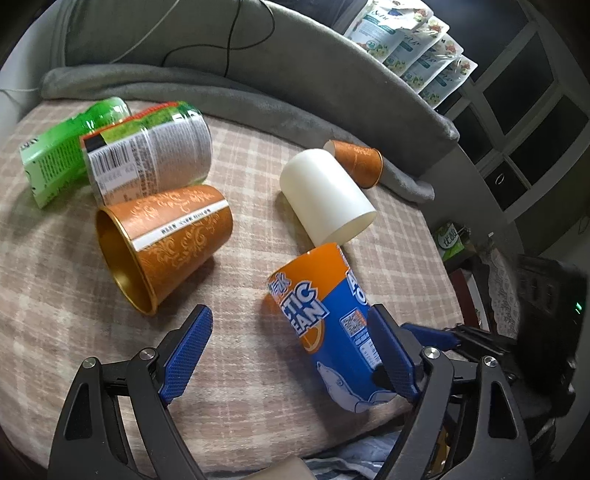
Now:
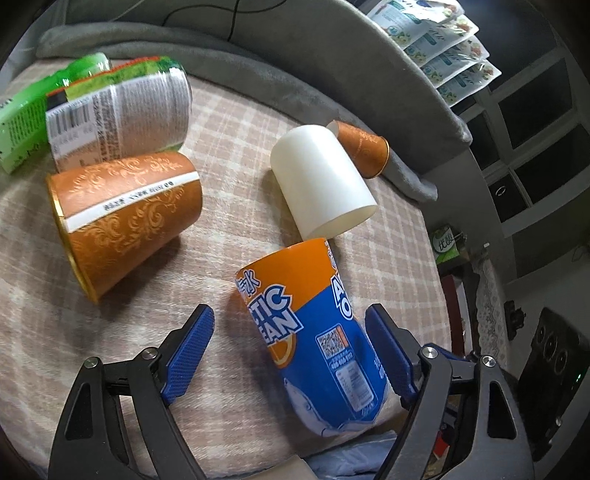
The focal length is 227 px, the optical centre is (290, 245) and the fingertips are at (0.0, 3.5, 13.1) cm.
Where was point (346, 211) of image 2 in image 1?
[349, 219]
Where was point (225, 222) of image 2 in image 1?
[249, 240]
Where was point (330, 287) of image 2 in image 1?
[346, 279]
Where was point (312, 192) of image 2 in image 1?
[319, 207]
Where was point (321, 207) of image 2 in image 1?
[328, 219]
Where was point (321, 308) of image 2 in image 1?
[341, 296]
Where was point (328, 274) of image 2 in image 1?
[343, 269]
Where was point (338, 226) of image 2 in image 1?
[345, 234]
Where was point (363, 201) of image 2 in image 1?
[363, 210]
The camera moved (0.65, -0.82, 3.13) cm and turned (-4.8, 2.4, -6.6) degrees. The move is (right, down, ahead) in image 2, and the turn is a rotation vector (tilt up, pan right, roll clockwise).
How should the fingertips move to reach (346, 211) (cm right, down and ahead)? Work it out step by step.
Match in image 1: (349, 219)
Lens distortion: small
Corrected for the turn = (349, 219) rotated by (4.8, -2.4, 6.6) degrees = (343, 206)
Disparity in y = 206 - 211 = -5 px, too small to triangulate
Depth by eye ≈ 16.0 cm
Right of the camera = (x - centre x) · depth / focal length = (346 - 290) · 16.0 / 227 = 3.9 cm
Down from the camera = (y - centre y) · depth / focal length = (211 - 245) · 16.0 / 227 = -2.4 cm
From the fingertips = (right, down, depth) - fingertips = (3.9, -2.4, 16.0) - (0.0, 3.5, 13.1) = (3.9, -5.9, 2.9) cm
Would the fingertips close on that exact spot? no
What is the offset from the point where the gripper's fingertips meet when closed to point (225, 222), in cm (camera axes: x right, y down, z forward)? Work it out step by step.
Match in image 1: (249, 240)
Lens distortion: too large to triangulate
Depth by eye ≈ 17.4 cm
Right of the camera ≈ -5.2 cm
Down from the camera ≈ -1.8 cm
From the fingertips = (right, down, depth) - fingertips = (-5.2, -1.8, 17.4) - (0.0, 3.5, 13.1) = (-5.2, -5.3, 4.3) cm
Would the fingertips close on that exact spot? no
